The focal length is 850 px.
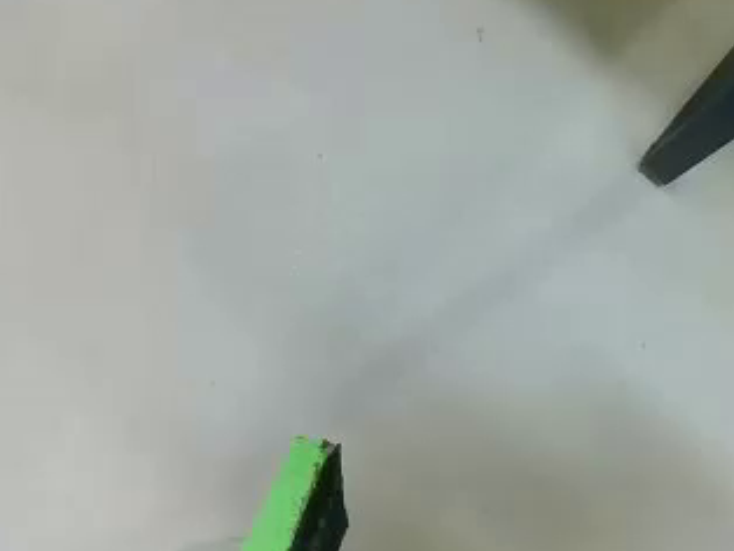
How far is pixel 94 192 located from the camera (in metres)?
0.263

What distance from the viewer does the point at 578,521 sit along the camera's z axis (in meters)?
0.247

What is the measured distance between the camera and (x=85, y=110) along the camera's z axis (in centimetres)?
26.5

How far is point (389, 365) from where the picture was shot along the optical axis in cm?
25.4

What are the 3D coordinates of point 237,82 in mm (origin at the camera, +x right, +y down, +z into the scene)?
(-43, -61, 263)

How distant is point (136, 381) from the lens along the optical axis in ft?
0.845

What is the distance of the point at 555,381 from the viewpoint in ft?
0.823

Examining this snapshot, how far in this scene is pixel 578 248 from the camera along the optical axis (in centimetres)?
25.4

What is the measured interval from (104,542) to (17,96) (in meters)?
0.148

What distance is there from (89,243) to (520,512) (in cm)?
15.8

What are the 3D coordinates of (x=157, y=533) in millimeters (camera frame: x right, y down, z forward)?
(-68, 81, 253)

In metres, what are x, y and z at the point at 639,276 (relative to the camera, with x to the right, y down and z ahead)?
(0.084, 0.001, 0.252)

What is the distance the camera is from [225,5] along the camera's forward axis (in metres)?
0.266

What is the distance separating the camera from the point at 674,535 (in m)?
0.245

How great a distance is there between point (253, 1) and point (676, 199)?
0.499ft

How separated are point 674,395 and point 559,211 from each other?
0.069 m

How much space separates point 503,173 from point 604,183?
0.032 m

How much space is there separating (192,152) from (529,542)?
6.29 inches
